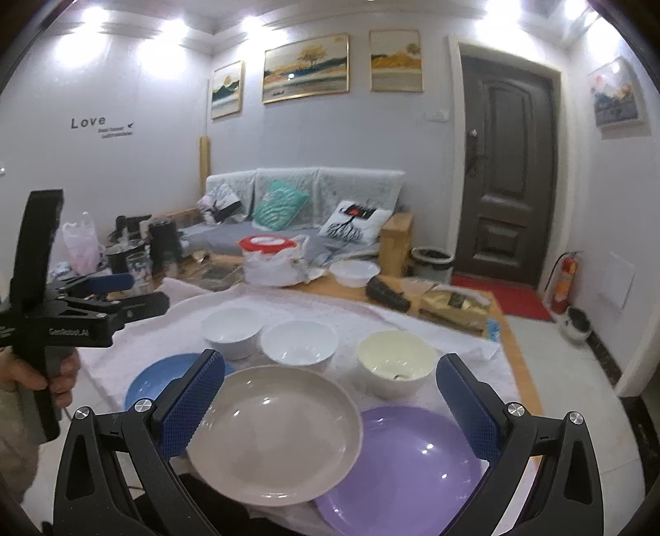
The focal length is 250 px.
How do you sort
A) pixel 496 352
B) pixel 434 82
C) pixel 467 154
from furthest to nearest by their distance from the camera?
pixel 467 154 > pixel 434 82 > pixel 496 352

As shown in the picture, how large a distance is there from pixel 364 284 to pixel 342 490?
0.54 m

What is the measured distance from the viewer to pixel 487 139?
4.865 feet

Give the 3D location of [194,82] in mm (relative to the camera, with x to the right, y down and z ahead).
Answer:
(-1353, -1996, 1692)

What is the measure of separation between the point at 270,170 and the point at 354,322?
1.80 meters

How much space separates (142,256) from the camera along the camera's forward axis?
1.708ft

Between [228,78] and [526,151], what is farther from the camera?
[228,78]

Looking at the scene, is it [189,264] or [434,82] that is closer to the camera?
[189,264]

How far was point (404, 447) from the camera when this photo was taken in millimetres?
255

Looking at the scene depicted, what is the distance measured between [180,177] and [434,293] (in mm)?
2408

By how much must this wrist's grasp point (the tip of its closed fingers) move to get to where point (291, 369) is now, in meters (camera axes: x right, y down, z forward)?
(-0.052, 0.082, 0.196)

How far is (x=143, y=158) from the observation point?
4.997ft

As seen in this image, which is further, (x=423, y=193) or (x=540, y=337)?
(x=423, y=193)

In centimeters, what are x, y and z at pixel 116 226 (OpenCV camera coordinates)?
(-157.9, -40.4, 135.9)

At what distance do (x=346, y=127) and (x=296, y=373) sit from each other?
1869 millimetres

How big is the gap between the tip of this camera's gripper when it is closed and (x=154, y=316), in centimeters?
14.1

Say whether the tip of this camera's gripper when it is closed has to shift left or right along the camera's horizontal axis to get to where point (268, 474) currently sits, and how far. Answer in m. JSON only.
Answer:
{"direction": "left", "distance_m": 0.071}

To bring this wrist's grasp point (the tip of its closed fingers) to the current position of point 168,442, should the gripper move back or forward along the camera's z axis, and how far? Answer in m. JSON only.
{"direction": "back", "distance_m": 0.072}

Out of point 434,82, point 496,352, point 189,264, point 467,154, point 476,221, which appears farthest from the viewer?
point 476,221

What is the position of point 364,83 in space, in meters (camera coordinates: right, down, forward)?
(0.261, -1.497, 1.480)

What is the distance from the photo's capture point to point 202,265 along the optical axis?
734 mm

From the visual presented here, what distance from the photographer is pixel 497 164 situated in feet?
5.03

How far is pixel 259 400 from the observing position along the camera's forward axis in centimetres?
31.7

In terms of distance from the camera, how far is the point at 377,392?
328mm

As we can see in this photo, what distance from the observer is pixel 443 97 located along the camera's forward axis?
4.378 ft

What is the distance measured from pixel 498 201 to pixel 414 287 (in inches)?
63.07

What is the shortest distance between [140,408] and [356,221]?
1.60m
